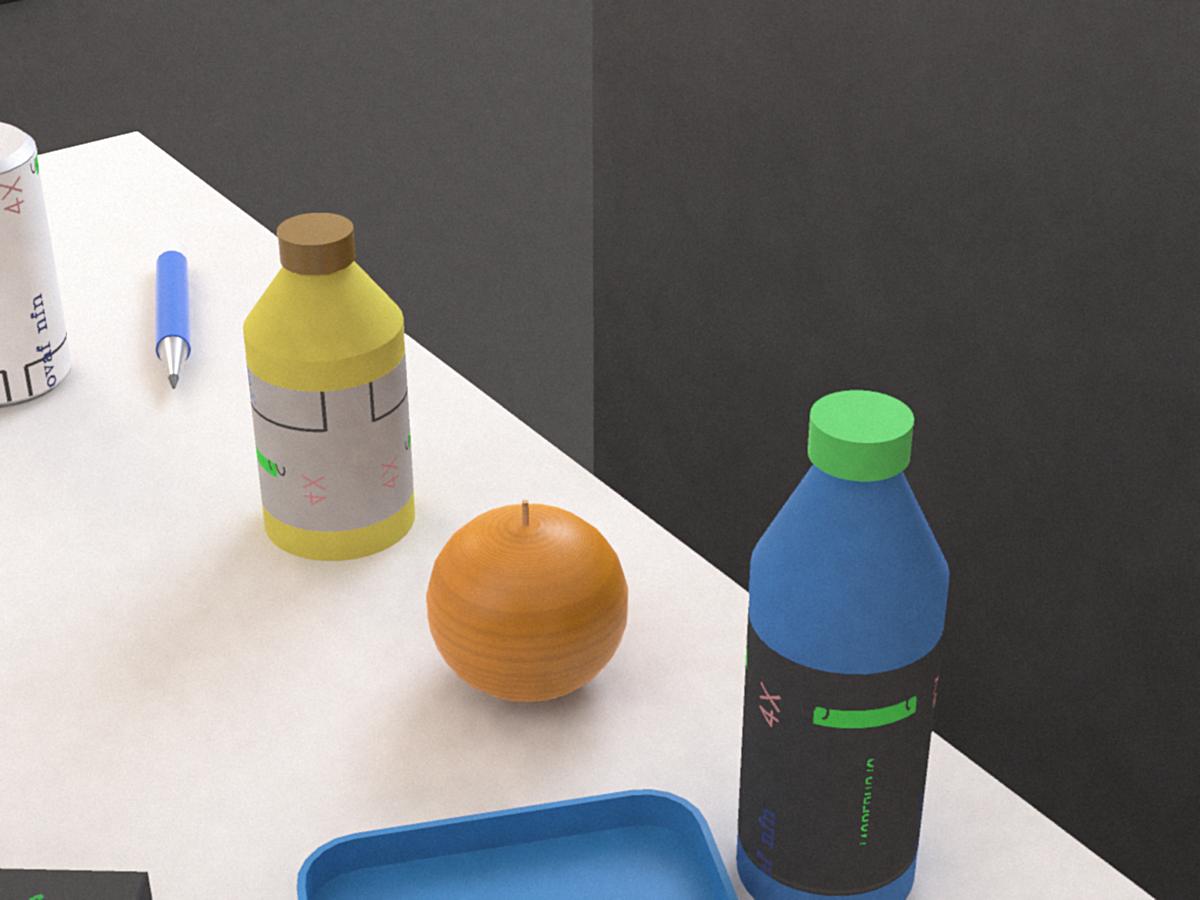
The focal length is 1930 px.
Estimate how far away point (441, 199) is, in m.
2.583
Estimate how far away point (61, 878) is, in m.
0.597
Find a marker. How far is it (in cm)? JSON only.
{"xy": [172, 308], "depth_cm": 96.6}
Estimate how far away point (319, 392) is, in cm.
76.5
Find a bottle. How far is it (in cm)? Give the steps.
Location: (329, 399)
Edge pixels: (311, 213), (347, 559)
Apparent size = √((347 − 311)² + (559 − 213)²) = 348 px
Physical size ≈ 14.5 cm
Distance = focal length × physical size ÷ apparent size = 1930 × 14.5 ÷ 348 = 80.4 cm
